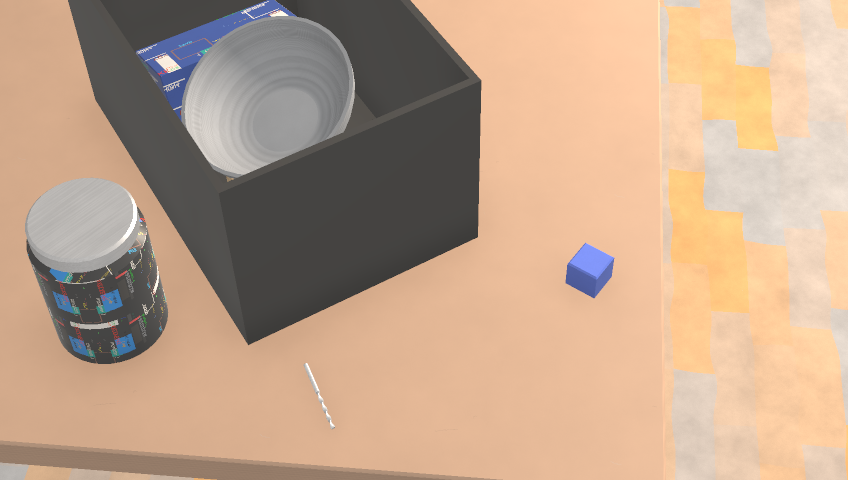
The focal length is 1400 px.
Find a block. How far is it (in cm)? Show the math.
Pixel: (589, 270)
Endpoints: (570, 260), (608, 280)
Size in pixels = √((608 - 570)² + (280 - 260)²) = 43 px
Physical size ≈ 3.4 cm
Distance from the camera = focal length · physical size / size in pixels = 1400 · 3.4 / 43 = 110.7 cm
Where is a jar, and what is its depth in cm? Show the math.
Pixel: (96, 270)
Endpoints: (67, 181), (127, 359)
Size in pixels = √((127 - 67)² + (359 - 181)²) = 188 px
Physical size ≈ 13.8 cm
Distance from the camera = focal length · physical size / size in pixels = 1400 · 13.8 / 188 = 102.8 cm
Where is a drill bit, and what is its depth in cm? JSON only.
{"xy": [318, 393], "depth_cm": 100.4}
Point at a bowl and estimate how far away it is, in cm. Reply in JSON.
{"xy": [268, 93], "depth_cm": 109.7}
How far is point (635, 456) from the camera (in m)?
0.971
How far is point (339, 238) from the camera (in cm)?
100.6
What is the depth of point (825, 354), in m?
2.015
